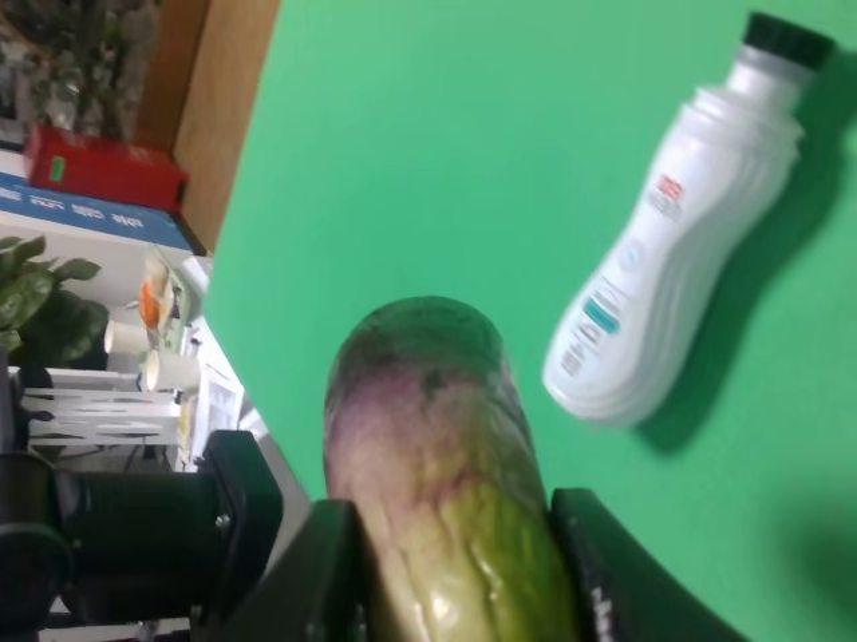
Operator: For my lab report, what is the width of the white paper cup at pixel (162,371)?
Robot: I'd put it at 5.9 cm.
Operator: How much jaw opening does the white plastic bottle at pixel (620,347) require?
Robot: It measures about 3.4 cm.
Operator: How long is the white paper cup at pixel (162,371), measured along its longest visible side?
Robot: My estimate is 9.3 cm.
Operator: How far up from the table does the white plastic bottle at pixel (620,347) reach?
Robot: It's 3.9 cm tall.
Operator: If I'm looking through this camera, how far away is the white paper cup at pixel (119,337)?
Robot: Roughly 161.4 cm.
